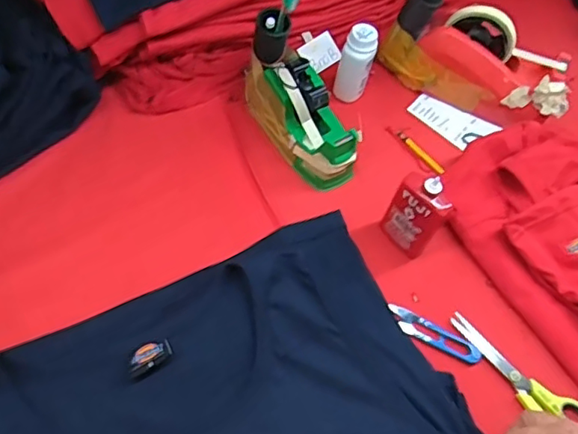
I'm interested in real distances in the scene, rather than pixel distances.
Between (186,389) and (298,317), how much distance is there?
5.07 inches

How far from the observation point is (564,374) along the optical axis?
606 mm

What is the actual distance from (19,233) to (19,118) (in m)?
0.124

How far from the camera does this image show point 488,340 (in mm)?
612

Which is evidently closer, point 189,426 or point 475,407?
point 189,426

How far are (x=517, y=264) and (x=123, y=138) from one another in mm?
474

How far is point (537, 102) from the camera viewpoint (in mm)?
730

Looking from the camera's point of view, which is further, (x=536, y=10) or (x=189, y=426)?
(x=536, y=10)

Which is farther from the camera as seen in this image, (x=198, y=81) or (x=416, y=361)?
(x=198, y=81)

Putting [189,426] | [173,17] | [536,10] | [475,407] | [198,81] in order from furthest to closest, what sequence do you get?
[536,10] > [198,81] > [173,17] > [475,407] > [189,426]

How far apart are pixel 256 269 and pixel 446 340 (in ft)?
0.697

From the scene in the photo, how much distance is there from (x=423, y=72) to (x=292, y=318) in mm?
394

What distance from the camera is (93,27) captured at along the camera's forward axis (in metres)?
0.643

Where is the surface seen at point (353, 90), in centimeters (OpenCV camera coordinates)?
(8.2, -16.2, 74.6)

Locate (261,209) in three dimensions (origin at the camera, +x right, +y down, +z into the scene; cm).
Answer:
(-3.2, -0.9, 65.6)

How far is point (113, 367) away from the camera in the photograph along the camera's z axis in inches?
20.86

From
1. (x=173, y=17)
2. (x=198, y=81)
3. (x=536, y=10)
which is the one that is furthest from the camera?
(x=536, y=10)

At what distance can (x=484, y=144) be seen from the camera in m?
0.706

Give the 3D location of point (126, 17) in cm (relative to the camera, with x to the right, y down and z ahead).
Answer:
(-17.8, -21.9, 63.3)

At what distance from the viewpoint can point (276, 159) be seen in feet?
2.304

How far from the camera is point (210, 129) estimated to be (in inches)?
27.57

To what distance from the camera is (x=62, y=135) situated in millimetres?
686

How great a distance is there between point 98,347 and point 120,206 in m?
0.176
